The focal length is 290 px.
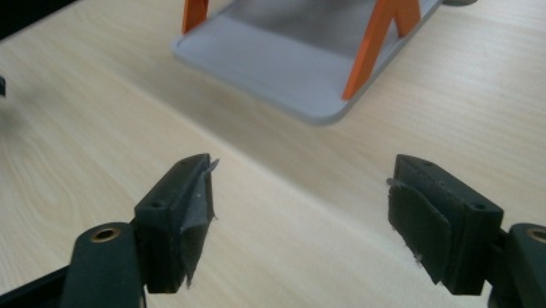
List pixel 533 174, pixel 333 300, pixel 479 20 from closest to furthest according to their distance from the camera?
1. pixel 333 300
2. pixel 533 174
3. pixel 479 20

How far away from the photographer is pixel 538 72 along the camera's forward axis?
0.252 metres

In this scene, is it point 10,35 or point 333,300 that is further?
point 10,35

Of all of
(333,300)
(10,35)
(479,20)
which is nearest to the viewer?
(333,300)

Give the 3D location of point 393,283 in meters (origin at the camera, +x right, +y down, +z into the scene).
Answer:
(0.073, 0.079, 0.176)

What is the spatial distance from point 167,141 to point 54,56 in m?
0.275

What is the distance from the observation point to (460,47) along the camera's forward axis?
285 millimetres

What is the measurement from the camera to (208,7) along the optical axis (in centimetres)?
41.1

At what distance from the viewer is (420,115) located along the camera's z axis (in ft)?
0.806

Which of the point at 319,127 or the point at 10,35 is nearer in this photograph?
the point at 319,127

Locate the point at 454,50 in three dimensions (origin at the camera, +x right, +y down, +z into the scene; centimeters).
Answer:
(17.9, -10.3, 28.5)

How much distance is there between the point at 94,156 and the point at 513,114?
1.218 ft

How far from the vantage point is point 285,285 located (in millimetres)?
186

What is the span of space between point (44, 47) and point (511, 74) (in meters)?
0.581

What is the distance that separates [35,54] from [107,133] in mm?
248

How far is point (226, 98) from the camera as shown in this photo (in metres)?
0.298

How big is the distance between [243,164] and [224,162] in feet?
0.055

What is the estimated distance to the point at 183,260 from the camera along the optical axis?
7.5 centimetres

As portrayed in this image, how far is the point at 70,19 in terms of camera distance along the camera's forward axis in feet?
1.537

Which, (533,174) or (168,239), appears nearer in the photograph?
(168,239)

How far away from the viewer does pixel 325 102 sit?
0.868 feet

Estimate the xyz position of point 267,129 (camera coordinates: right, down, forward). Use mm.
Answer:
(-5, -22, 265)

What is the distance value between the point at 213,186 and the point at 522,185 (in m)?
0.222
